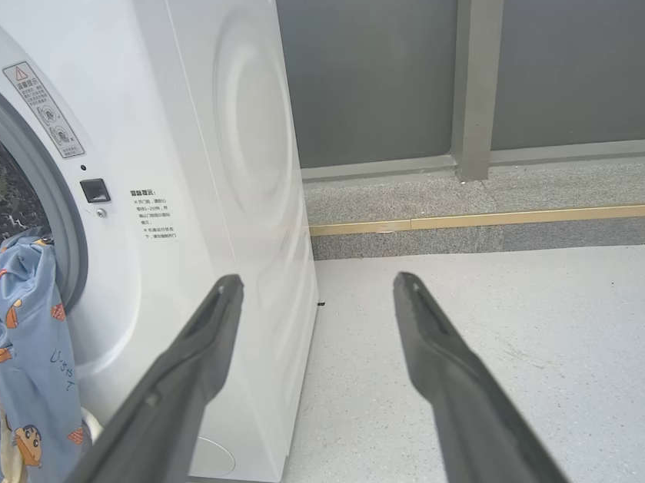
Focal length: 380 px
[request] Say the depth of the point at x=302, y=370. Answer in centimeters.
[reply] 70 cm
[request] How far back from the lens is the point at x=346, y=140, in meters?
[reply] 1.29 m
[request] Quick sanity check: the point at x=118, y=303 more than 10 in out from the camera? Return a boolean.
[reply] True
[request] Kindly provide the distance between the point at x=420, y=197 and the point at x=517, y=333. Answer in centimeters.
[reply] 48 cm
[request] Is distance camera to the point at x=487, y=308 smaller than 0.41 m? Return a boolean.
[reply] False
